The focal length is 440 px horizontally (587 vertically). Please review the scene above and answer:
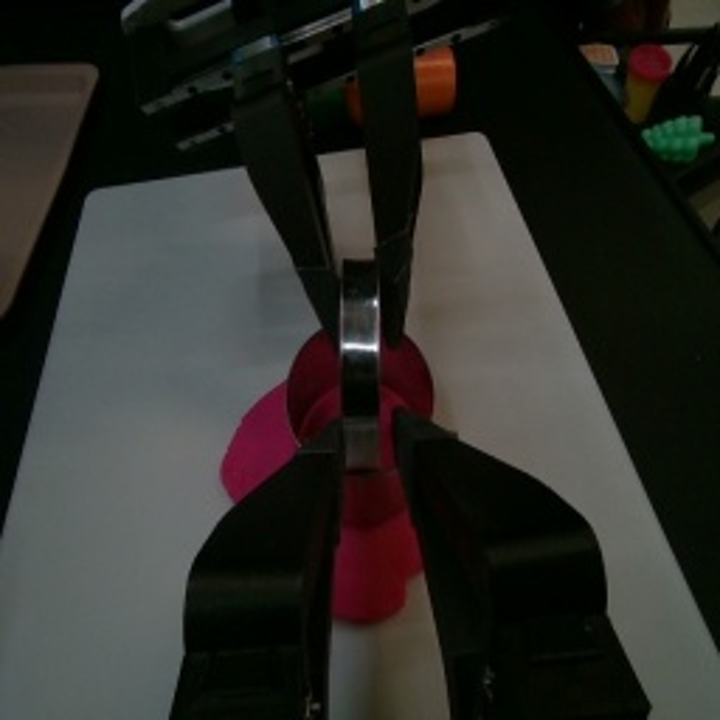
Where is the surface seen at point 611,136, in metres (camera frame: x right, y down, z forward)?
(0.160, -0.107, 0.276)

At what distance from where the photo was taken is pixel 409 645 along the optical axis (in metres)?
0.143

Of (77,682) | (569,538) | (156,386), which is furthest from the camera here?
(156,386)

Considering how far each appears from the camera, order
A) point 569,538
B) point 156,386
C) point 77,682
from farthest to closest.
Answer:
point 156,386 > point 77,682 > point 569,538

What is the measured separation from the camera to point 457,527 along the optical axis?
8.8 cm

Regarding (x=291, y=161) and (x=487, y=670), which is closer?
(x=487, y=670)

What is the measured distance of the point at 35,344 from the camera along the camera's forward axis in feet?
0.677

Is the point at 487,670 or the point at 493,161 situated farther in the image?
the point at 493,161

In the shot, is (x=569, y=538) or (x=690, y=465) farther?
(x=690, y=465)

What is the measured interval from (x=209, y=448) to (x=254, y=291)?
0.219 feet

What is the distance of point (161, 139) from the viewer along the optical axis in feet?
0.929

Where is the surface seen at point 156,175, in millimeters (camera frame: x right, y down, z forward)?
(-124, -84, 264)

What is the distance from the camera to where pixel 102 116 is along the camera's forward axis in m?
0.297

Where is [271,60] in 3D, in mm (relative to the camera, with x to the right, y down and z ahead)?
(-29, -74, 143)

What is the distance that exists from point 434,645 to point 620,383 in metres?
0.118

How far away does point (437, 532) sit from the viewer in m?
0.115

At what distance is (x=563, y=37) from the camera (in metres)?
0.334

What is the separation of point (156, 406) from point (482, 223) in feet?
0.581

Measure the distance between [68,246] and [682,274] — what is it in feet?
1.059

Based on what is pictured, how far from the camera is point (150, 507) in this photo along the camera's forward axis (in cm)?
16.8

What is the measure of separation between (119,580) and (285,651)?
0.378 ft

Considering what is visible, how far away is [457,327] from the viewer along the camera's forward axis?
20.6 centimetres
